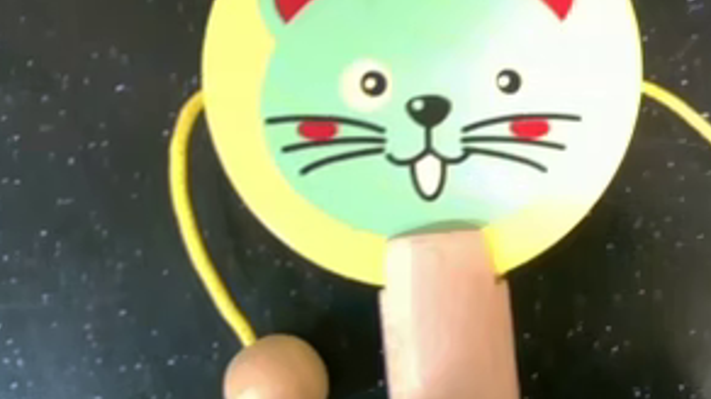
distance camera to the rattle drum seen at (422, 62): 8.5 centimeters
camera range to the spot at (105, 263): 10.7 centimeters
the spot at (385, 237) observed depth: 8.6 centimeters
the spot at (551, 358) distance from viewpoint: 9.5 centimeters
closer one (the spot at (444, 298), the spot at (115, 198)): the spot at (444, 298)
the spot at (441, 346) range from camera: 8.2 centimeters
